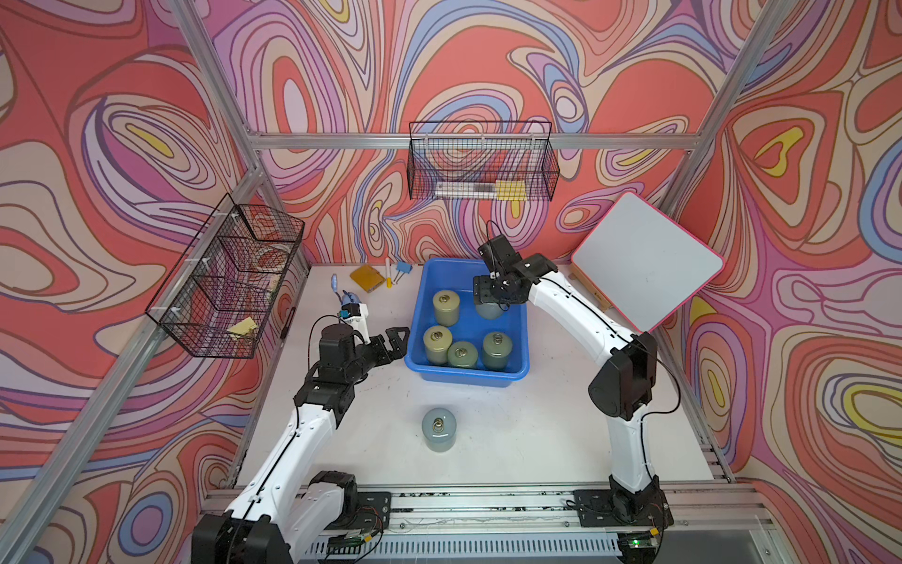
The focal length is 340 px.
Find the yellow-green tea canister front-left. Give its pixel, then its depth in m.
(437, 339), 0.918 m
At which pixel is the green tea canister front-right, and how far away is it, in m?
(497, 345), 0.914 m
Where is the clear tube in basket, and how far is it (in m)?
(478, 189), 0.828 m
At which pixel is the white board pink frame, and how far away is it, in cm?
(649, 270), 97.5 cm
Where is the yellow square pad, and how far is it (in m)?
(367, 277), 1.180 m
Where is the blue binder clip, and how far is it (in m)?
(402, 268), 1.209 m
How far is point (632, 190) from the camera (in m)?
1.05
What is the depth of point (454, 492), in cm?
78.5
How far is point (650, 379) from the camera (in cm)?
55.7
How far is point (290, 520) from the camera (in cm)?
51.9
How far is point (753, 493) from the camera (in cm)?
78.0
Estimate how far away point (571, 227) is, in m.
1.16
